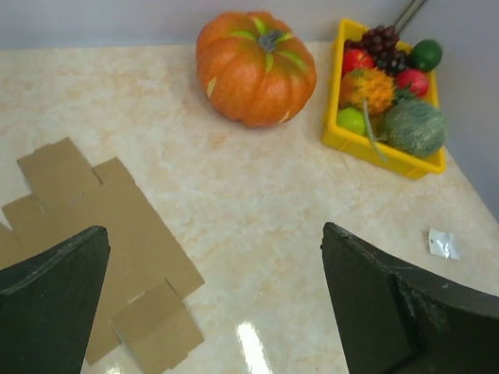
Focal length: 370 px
Camera distance of the orange pumpkin? I need it in centimeters. Round it.
Answer:
Maybe 61 cm.
Tell me the distance from the viewpoint to the yellow fruit tray. I need it in centimeters. Round it.
Answer:
Around 71 cm.
Width of the orange pumpkin please. I need it in centimeters. Round it.
Answer:
Something like 21 cm.
